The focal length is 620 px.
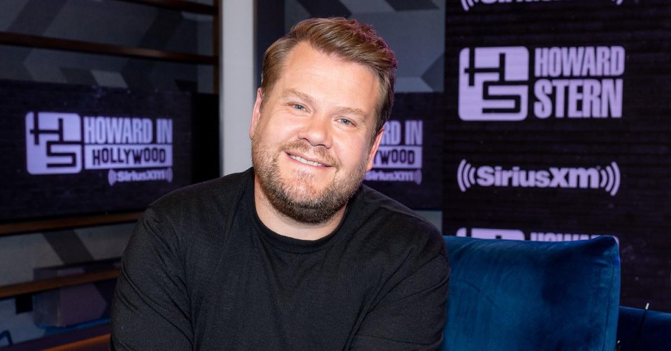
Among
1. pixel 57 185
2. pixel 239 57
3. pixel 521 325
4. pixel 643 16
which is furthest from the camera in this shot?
pixel 239 57

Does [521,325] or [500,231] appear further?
[500,231]

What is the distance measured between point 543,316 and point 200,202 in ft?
2.53

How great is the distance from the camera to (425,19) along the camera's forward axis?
4258mm

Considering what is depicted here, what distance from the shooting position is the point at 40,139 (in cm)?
326

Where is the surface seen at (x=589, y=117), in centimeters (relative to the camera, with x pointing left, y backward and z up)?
(-115, -282, 27)

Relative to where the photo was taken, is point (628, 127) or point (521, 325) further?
point (628, 127)

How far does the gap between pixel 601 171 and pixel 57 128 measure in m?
2.75

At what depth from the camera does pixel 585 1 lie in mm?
2824

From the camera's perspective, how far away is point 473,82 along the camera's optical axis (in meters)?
2.95

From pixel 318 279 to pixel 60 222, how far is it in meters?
2.55

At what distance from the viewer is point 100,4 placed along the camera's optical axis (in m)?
3.90

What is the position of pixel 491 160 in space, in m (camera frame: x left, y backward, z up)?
(-0.74, -2.95, 0.07)

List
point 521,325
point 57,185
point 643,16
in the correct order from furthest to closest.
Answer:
1. point 57,185
2. point 643,16
3. point 521,325

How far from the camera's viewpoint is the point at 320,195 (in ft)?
4.51

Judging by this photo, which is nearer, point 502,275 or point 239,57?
point 502,275

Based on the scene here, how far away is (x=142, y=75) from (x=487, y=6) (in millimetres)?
2363

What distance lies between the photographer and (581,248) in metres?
1.28

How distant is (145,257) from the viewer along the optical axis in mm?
1270

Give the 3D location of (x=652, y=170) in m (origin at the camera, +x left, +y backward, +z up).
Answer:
(-1.41, -2.75, 0.02)

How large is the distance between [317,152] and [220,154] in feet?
9.45

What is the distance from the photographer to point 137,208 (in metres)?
3.80

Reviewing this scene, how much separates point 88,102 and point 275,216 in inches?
96.7
